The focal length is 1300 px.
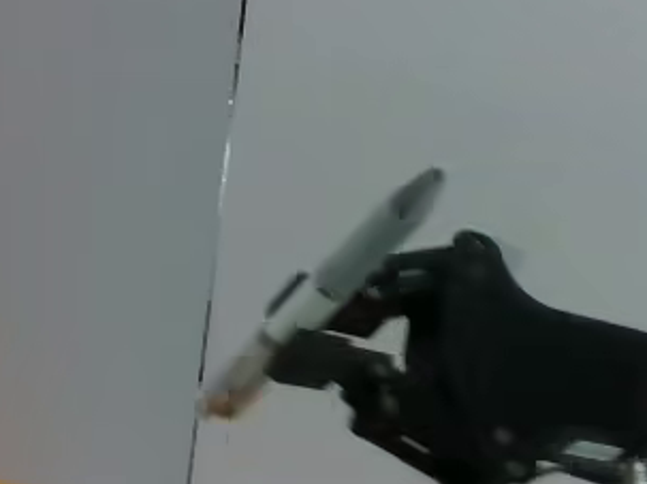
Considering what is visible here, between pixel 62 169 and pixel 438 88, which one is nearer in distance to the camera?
pixel 62 169

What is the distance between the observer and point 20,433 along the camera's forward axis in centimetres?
71.7

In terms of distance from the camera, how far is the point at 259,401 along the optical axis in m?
0.890

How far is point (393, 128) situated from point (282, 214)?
0.096 meters

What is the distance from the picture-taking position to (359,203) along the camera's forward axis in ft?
2.879

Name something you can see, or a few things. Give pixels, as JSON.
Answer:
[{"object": "pen", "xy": [323, 284]}]

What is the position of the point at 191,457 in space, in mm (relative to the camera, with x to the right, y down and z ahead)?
(-92, 151, 903)

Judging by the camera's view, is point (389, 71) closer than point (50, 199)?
No

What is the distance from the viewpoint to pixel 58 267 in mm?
739

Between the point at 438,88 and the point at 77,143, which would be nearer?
the point at 77,143

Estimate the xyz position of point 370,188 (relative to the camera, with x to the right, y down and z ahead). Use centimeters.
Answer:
(3.2, -3.6, 87.6)

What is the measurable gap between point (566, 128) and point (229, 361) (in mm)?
278

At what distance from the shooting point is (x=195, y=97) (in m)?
0.866

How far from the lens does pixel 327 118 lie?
2.917 feet

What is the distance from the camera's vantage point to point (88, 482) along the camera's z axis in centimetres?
78.6

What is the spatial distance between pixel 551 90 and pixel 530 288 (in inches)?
5.09

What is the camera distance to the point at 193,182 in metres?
0.873

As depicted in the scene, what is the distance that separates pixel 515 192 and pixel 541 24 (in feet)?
0.362
